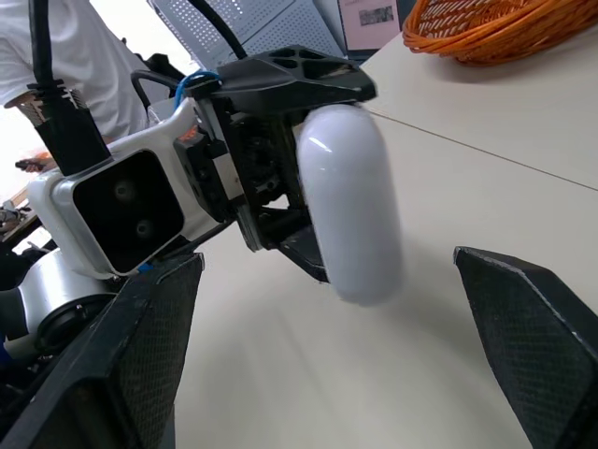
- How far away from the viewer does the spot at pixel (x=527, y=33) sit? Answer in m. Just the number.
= 0.390
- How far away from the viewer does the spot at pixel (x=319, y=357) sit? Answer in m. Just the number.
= 0.307
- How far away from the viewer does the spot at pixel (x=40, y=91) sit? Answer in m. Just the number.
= 0.138
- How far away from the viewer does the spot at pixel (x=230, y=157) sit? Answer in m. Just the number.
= 0.164
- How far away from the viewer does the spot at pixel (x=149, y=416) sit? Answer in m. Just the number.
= 0.066
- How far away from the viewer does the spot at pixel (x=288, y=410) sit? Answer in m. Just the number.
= 0.288
